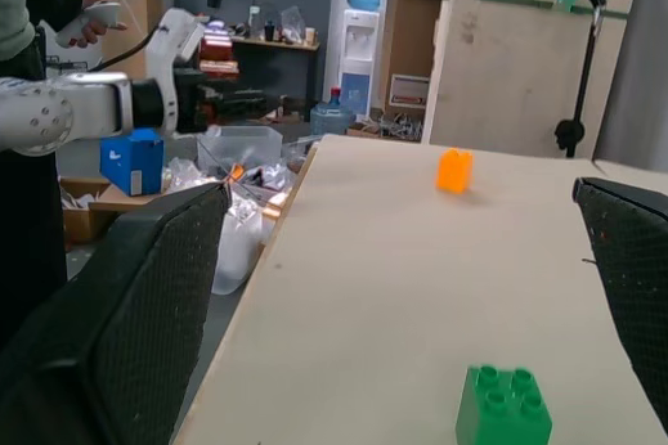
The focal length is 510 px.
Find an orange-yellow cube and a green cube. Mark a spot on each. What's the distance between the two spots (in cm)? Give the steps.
Orange-yellow cube: at (454, 169), depth ~ 57.1 cm
Green cube: at (503, 413), depth ~ 21.1 cm
Difference in the image plane ~ 9.8 cm
Depth difference = 57.1 - 21.1 = 36.0 cm
Straight-line distance = sqrt(difference in the image plane**2 + depth difference**2) = sqrt(9.8**2 + 36.0**2) = 37.3 cm
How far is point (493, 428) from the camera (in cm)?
20.9
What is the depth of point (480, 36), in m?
1.179
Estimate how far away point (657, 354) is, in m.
0.075
